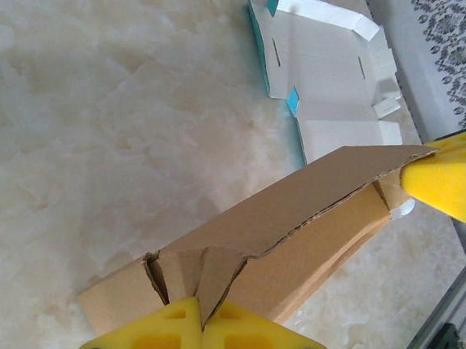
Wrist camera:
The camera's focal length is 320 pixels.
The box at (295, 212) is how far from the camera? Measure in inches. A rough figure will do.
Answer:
Roughly 4 in.
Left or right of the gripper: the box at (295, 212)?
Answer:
It's right for the box at (295, 212).
